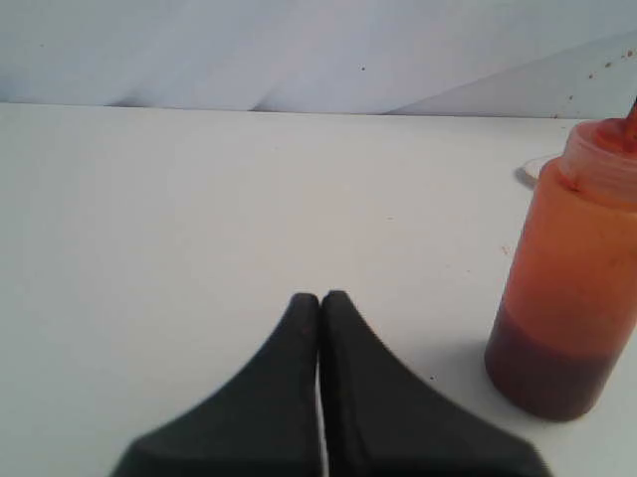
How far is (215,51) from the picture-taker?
684 mm

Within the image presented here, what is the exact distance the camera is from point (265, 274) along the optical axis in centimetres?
41.0

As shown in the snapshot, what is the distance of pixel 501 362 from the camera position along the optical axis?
30.1cm

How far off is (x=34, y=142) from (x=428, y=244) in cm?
49.9

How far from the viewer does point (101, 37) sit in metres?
0.67

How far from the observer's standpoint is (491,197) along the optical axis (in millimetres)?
540

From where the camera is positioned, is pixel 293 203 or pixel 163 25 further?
pixel 163 25

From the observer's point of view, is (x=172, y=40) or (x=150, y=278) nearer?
(x=150, y=278)

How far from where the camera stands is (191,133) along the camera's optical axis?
665mm

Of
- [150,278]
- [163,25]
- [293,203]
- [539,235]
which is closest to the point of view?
[539,235]

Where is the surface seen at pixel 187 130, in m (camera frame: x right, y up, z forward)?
(-0.177, 0.118, 0.671)

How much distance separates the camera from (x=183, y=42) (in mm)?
674

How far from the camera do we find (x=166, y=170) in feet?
1.87

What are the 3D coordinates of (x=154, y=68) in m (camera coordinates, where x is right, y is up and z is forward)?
(-0.229, 0.210, 0.697)

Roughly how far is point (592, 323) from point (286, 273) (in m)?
0.23

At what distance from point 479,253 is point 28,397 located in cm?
36.3

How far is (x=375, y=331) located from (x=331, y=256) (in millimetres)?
96

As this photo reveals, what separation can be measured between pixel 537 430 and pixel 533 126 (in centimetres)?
53.5

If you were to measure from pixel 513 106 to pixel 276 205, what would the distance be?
1.447 ft

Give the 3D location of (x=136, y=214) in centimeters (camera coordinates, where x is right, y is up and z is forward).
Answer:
(-17.8, 0.2, 48.6)

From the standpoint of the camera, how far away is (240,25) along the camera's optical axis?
2.168ft

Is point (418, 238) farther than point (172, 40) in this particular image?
No

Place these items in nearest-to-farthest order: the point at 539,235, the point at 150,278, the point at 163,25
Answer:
the point at 539,235 → the point at 150,278 → the point at 163,25
